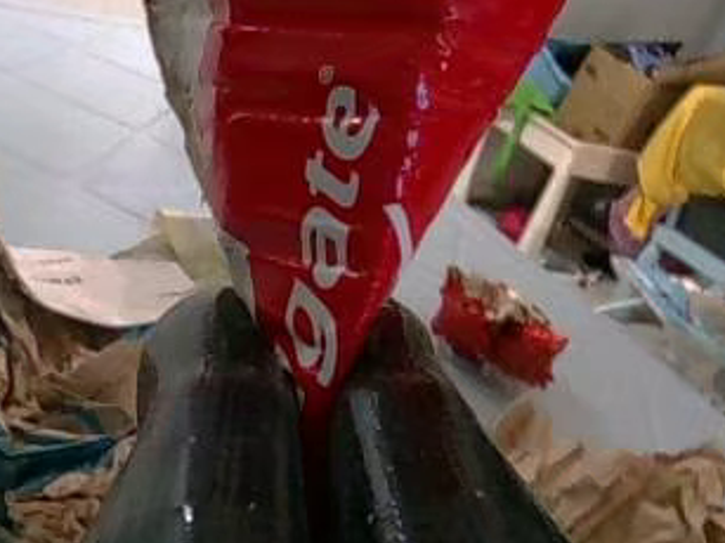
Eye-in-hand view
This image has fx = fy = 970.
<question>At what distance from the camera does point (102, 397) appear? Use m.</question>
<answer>0.284 meters</answer>
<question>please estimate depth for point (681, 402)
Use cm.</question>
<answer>51.6 centimeters</answer>
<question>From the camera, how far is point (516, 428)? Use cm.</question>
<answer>39.5 centimeters</answer>
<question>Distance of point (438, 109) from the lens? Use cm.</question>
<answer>7.5 centimeters</answer>
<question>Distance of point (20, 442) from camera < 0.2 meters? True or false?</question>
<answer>False</answer>
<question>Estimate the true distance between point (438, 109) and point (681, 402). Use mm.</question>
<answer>474 millimeters</answer>
